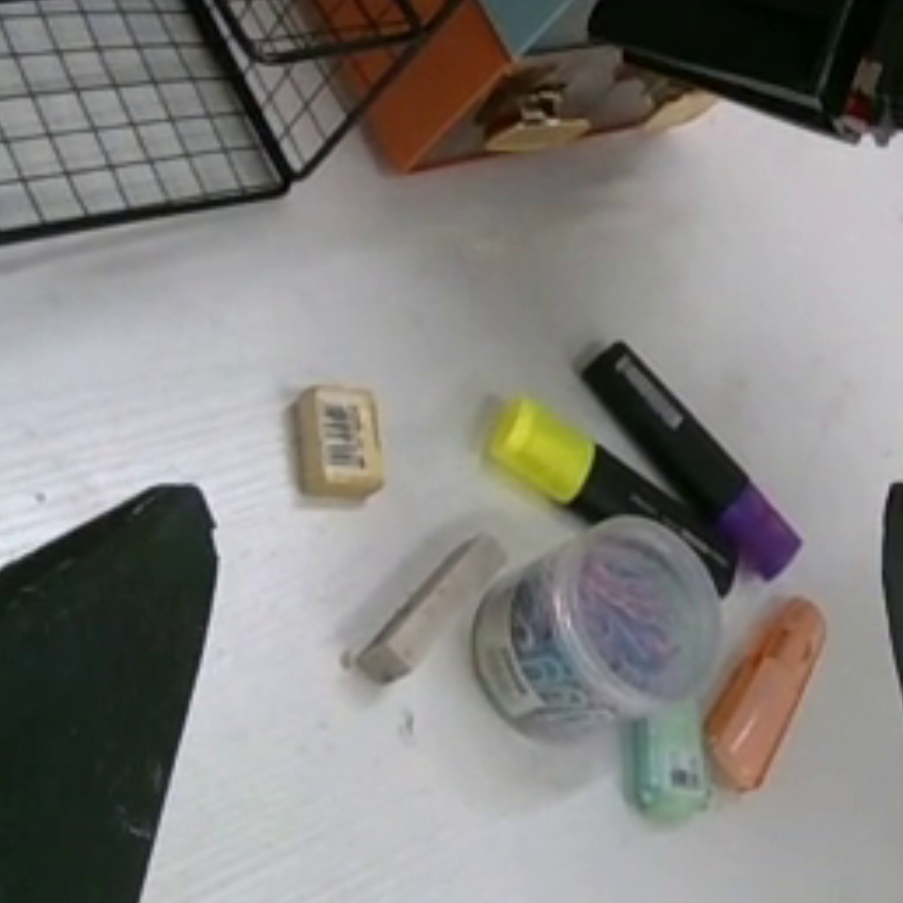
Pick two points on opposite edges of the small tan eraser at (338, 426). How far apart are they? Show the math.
Actual span ≈ 3.6 cm
Endpoints: (335, 385), (344, 500)
Span in pixels = √((344 - 335)² + (500 - 385)²) = 115 px
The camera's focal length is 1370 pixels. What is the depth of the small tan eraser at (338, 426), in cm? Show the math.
Depth = focal length × actual span / span in pixels = 1370 × 3.6 / 115 = 42.9 cm
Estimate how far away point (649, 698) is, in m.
0.409
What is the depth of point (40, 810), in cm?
10.3
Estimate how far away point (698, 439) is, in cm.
51.3
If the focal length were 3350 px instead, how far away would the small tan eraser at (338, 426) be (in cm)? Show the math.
Depth = focal length × actual span / span in pixels = 3350 × 3.6 / 115 = 104.9 cm
